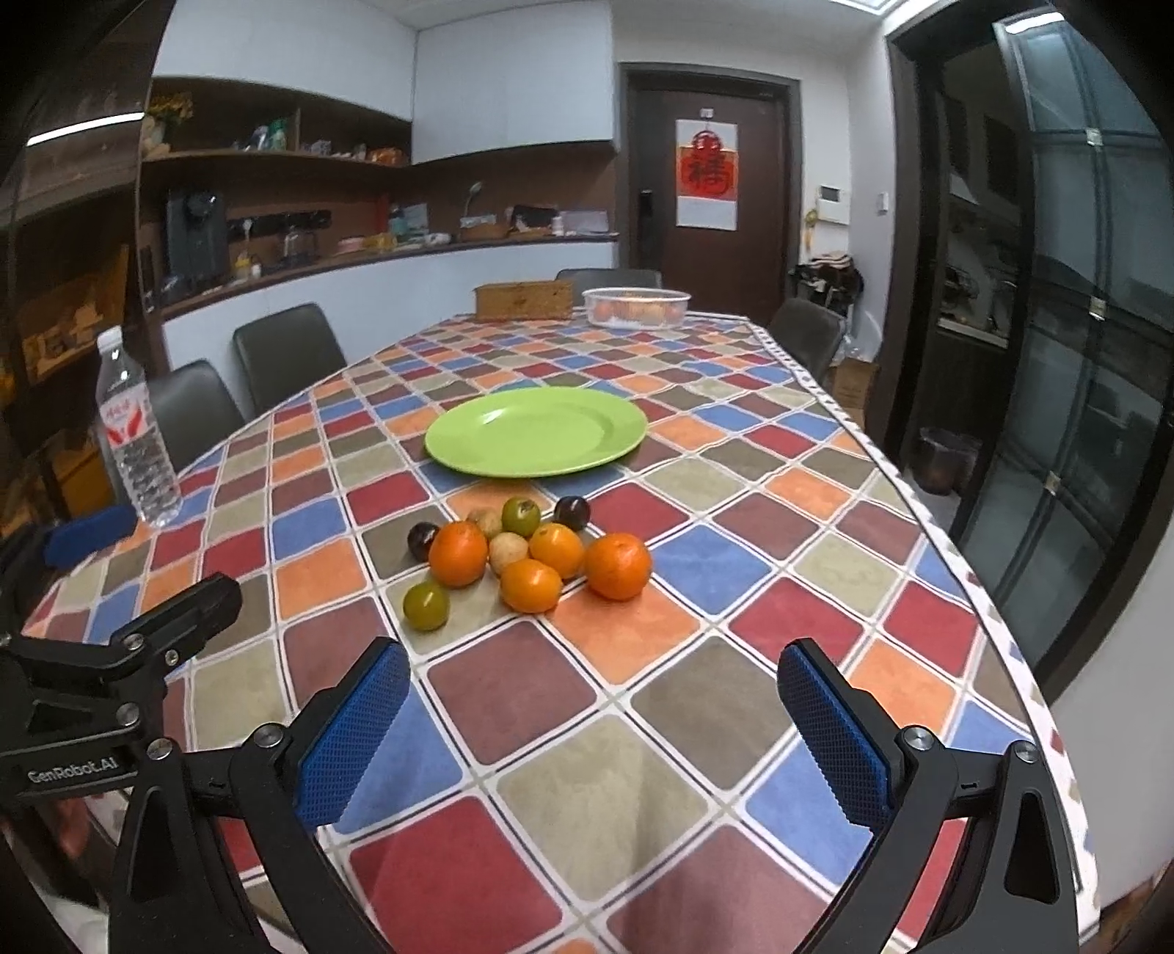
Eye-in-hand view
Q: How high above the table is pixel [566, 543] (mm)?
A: 29 mm
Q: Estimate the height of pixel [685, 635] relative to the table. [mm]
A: 0 mm
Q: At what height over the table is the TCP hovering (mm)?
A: 89 mm
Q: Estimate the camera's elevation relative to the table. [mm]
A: 190 mm
